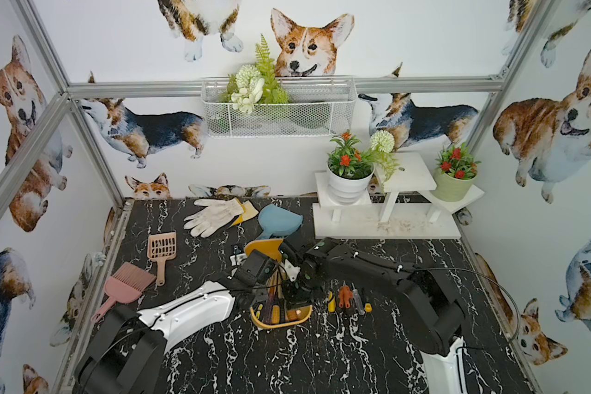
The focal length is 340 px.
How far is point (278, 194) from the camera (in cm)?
127.6
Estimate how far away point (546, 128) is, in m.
0.842
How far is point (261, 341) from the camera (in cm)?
90.8
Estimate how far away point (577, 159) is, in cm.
76.7
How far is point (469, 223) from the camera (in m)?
1.167
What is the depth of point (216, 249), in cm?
110.2
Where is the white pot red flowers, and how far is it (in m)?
(343, 190), 0.946 m
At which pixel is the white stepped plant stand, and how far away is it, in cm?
(404, 204), 122.5 cm
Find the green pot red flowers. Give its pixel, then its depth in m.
(456, 172), 0.935 m
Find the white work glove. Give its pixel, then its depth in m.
(203, 222), 1.139 m
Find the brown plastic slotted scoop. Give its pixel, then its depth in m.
(161, 247), 1.105 m
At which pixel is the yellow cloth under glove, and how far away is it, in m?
(248, 210), 1.193 m
